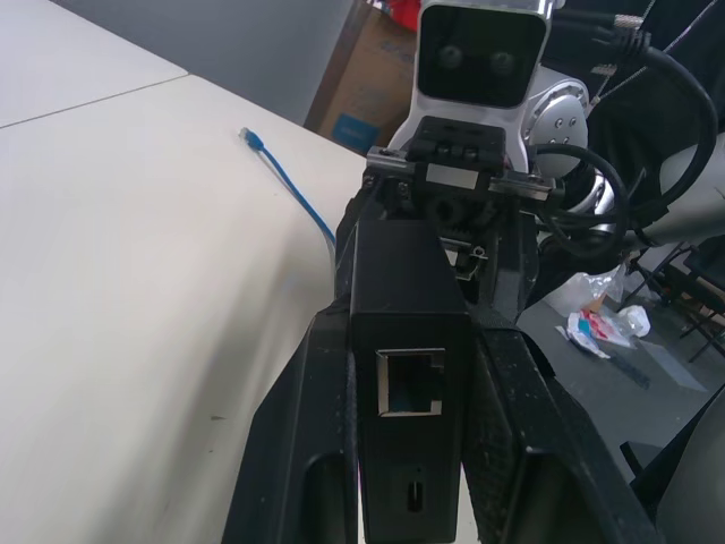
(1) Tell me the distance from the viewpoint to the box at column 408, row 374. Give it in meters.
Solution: roughly 0.077 m
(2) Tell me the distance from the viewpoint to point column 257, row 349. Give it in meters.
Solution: roughly 0.255 m
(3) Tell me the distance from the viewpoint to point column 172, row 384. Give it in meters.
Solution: roughly 0.211 m
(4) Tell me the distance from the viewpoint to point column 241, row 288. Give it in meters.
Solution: roughly 0.290 m
